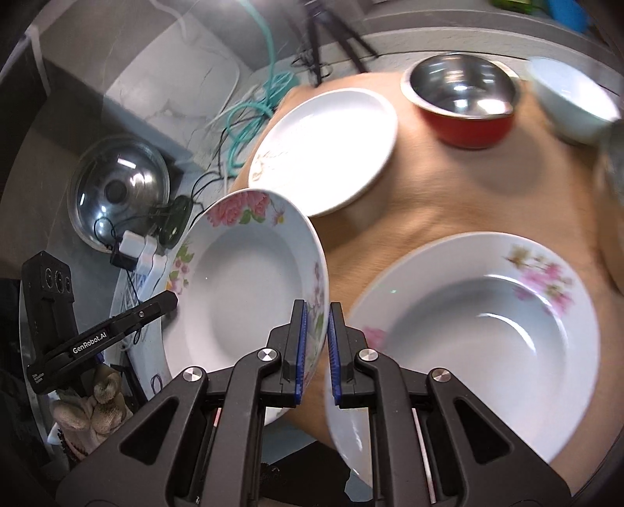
What depth would a depth sensor at the camera report for the flowered plate near 250,284?
[1] 93 millimeters
[2] 50 millimeters
[3] 174 millimeters
[4] 27 millimeters

3

Distance of the surface at 228,158 from the lens?
[1] 280 millimeters
[2] 448 millimeters

2

Out of the surface at 351,125 and the surface at 377,403, which one is the farther away?
[1] the surface at 377,403
[2] the surface at 351,125

2

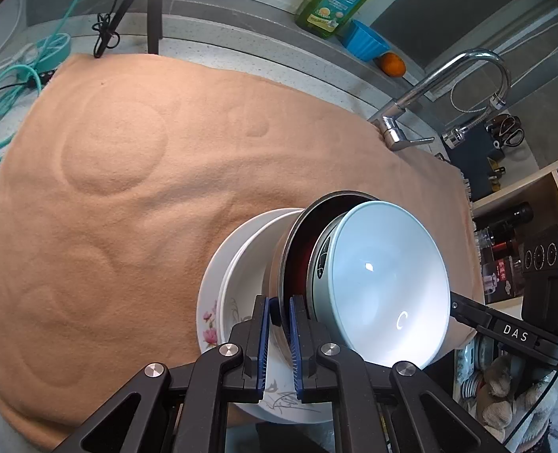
What depth would a depth sensor at the camera report for the chrome faucet near 429,81?
[1] 306 millimeters
[2] 43 millimeters
[3] 159 millimeters
[4] 83 millimeters

1

Distance of the small blue cup near 365,44 from the lens?
[1] 1511 millimeters
[2] 394 millimeters
[3] 772 millimeters
[4] 201 millimeters

2

Out of the pale blue bowl near 386,280 and the orange near 393,64, which one is the farther away?
[1] the pale blue bowl
[2] the orange

2

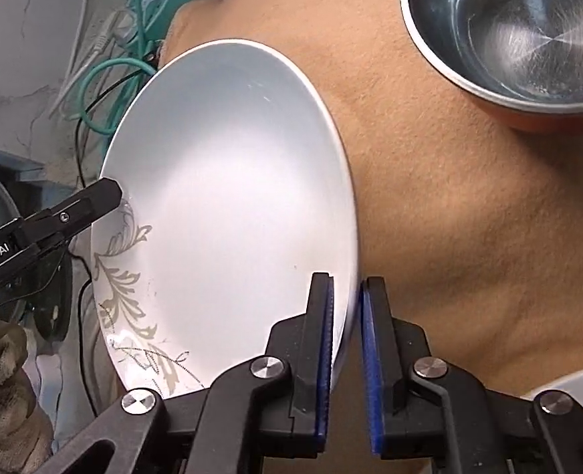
What depth would a depth sensor at the camera report for the plate near 231,214?
[1] 1172 millimeters
[2] 331 millimeters
[3] 176 millimeters
[4] 623 millimeters

3

Distance of the surface at 410,269 from the lens?
[1] 174 millimeters
[2] 365 millimeters
[3] 83 millimeters

1

Out of the surface at 542,134 and the surface at 326,363, which one is the farther away?
[1] the surface at 326,363
[2] the surface at 542,134

2

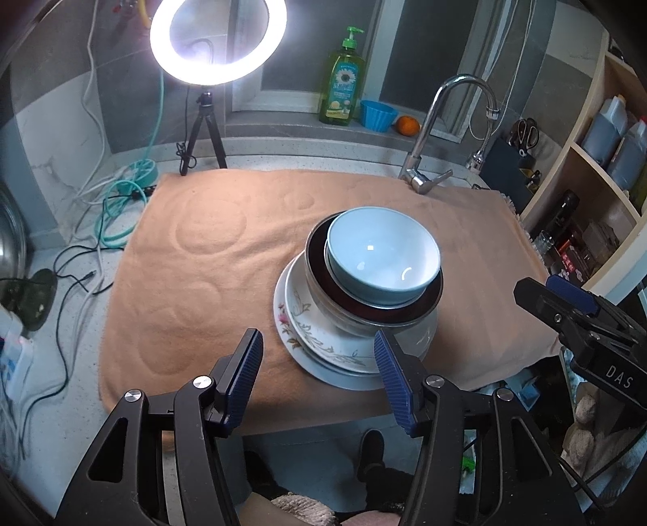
What depth would a depth sensor at the camera report for the peach towel near 193,258?
[1] 323 millimeters
[2] 710 millimeters

1

Distance of the surface at 281,193 from the lens?
[1] 435 millimeters
[2] 272 millimeters

1

